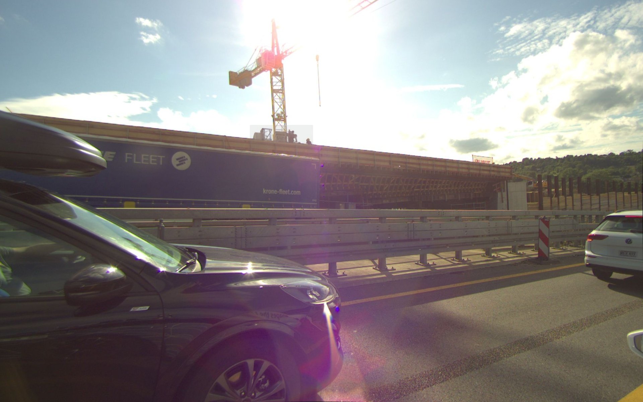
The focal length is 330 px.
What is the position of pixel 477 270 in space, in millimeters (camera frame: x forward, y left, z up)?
(7526, -3492, -1462)

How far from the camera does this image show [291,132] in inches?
946

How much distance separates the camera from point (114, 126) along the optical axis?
1832 cm

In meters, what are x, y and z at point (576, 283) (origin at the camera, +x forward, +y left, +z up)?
(6.44, -4.93, -1.50)

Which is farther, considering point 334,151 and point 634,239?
point 334,151

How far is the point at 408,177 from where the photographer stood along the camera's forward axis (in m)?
34.7

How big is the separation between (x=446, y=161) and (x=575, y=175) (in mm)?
28440

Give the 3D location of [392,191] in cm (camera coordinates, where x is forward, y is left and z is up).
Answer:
(3198, -666, 109)

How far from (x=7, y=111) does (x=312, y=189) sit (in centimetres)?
1541

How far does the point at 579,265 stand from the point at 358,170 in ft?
74.6

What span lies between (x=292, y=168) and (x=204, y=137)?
23.0ft

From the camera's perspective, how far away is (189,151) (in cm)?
1496

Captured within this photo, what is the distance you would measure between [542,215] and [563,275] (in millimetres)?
2557

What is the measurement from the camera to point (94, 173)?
13.1 meters

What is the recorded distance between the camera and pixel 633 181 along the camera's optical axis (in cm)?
5881

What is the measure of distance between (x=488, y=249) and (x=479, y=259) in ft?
4.65

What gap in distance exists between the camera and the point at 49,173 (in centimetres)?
1240

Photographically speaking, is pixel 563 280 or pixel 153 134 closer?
pixel 563 280

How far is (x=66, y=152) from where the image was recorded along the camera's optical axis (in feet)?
41.6

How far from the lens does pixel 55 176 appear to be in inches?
492

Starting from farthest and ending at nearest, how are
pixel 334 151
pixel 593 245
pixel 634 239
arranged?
1. pixel 334 151
2. pixel 593 245
3. pixel 634 239

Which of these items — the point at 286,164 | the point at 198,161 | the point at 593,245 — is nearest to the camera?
the point at 593,245

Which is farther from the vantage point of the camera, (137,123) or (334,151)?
(334,151)
